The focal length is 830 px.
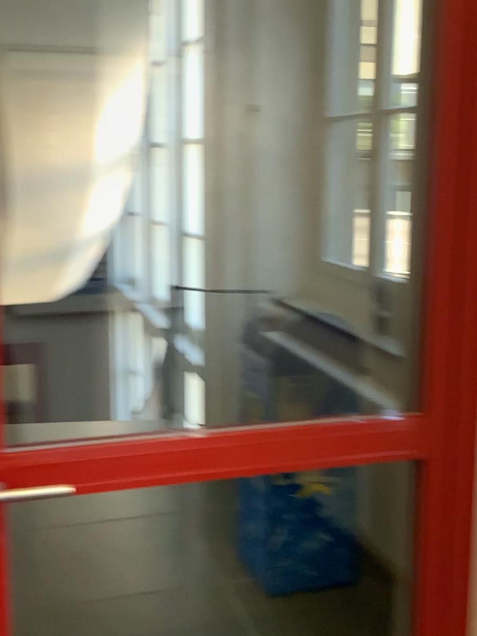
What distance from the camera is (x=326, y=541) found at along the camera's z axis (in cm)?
324

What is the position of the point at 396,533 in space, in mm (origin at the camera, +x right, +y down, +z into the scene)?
(607, 828, 3234)

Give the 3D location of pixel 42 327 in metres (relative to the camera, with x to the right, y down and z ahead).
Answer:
(-1.05, 0.05, 4.43)

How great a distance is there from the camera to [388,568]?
10.9 ft

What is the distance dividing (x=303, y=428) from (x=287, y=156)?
2491 mm

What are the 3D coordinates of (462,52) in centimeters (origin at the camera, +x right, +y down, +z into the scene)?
(44, -52, 163)

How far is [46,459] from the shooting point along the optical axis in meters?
1.57

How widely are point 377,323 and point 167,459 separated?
1.74m

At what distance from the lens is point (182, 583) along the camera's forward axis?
3215mm

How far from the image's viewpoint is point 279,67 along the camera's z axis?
3.93 meters

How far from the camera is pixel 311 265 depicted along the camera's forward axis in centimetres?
385

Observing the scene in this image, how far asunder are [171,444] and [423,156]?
0.76 metres

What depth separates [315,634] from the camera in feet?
9.55

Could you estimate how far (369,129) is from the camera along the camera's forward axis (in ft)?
10.5

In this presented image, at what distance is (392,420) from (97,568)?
1.93 meters

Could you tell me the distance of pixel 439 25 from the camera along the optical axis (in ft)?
5.28
